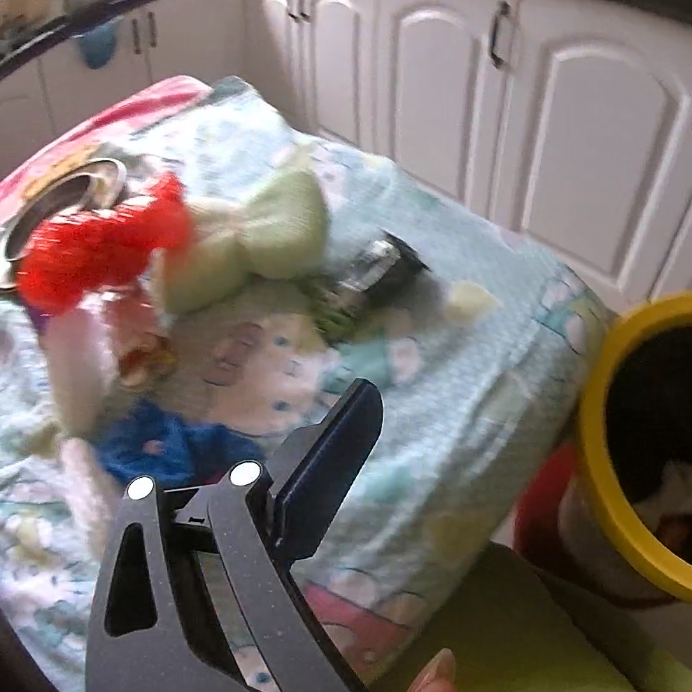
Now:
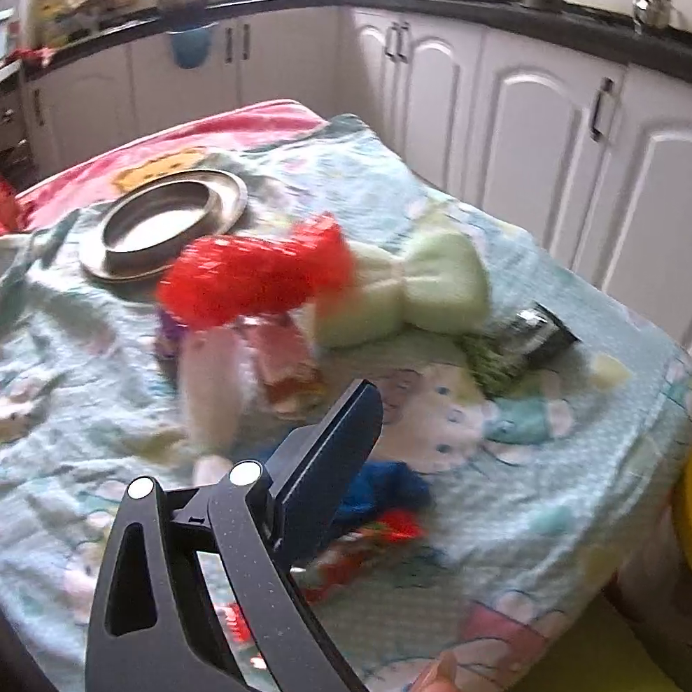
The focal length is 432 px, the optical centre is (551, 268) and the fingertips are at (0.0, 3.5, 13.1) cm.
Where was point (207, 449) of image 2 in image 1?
[69, 433]
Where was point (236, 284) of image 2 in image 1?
[69, 259]
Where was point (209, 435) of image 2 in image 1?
[70, 420]
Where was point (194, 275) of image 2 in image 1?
[38, 259]
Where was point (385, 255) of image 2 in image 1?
[227, 206]
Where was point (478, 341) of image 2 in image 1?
[316, 281]
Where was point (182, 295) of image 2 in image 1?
[34, 282]
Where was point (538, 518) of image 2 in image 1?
[375, 481]
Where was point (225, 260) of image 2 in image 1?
[59, 237]
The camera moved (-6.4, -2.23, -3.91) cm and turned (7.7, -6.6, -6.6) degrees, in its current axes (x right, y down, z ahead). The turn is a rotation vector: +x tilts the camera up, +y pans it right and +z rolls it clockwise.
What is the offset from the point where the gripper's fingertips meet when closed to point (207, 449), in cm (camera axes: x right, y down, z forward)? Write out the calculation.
Match in image 1: (69, 433)
Lens distortion: too large to triangulate
Estimated depth ~ 15.0 cm
Right of the camera ~ -17.3 cm
Down from the camera ~ 9.1 cm
Offset = (right, down, depth) - fingertips = (-17.3, 9.1, 15.0) - (0.0, 3.5, 13.1) = (-17.3, 5.6, 1.9) cm
Between the fingers? no
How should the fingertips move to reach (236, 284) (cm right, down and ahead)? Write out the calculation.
Match in image 1: (69, 259)
Lens distortion: too large to triangulate
Estimated depth ~ 16.9 cm
Right of the camera ~ -15.3 cm
Down from the camera ~ 0.8 cm
Offset = (right, down, depth) - fingertips = (-15.3, 0.8, 16.9) - (0.0, 3.5, 13.1) = (-15.3, -2.7, 3.8) cm
Between the fingers? no
